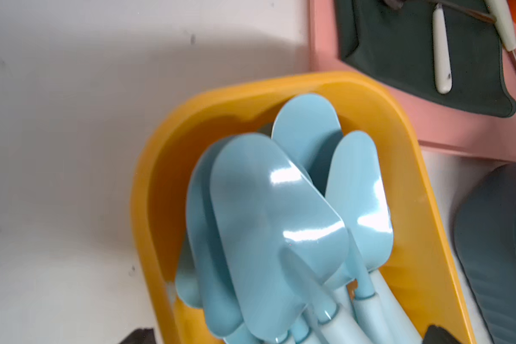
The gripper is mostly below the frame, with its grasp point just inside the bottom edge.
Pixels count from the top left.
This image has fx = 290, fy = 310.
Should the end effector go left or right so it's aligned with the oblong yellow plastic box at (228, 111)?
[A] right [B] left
[B] left
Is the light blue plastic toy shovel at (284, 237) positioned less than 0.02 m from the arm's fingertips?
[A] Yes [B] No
[B] No
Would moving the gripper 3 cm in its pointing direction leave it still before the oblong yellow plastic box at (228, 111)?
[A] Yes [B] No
[A] Yes
